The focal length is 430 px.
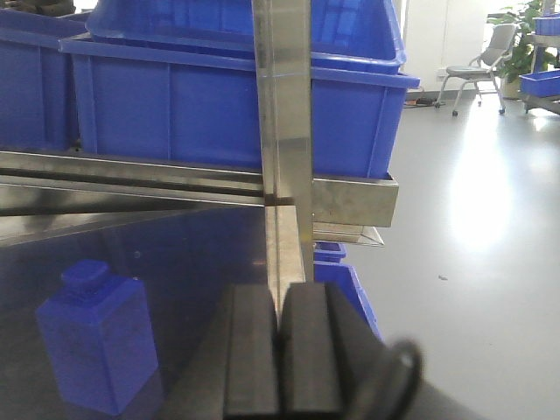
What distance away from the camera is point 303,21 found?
1.558 feet

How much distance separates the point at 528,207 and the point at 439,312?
997 millimetres

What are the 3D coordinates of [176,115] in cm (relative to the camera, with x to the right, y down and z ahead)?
(-13.9, -10.8, 58.7)

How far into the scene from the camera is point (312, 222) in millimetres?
569

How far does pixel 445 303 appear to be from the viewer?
57.93 inches

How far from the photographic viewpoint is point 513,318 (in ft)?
4.543

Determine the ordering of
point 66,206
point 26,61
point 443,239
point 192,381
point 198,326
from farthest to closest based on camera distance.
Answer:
point 443,239
point 26,61
point 66,206
point 198,326
point 192,381

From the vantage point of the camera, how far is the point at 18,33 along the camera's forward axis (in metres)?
0.586

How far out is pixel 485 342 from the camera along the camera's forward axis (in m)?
1.297

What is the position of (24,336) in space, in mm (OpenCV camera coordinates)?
(-193, 106, 332)

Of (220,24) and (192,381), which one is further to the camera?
(220,24)

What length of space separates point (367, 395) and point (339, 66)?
53.2 cm

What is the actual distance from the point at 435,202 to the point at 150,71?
191.2 cm

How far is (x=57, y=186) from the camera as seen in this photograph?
55.4 cm

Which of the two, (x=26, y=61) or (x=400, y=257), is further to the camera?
(x=400, y=257)

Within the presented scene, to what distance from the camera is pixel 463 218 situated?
2.031m

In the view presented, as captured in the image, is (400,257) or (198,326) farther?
(400,257)

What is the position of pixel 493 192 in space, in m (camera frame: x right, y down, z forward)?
(1.112, -0.020, 2.279)

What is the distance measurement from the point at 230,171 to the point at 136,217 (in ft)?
0.450

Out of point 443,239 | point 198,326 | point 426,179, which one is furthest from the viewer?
point 426,179

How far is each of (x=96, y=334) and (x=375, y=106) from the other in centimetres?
46.1

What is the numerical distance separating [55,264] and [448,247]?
165.5 centimetres

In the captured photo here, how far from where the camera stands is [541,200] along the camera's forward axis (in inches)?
85.01
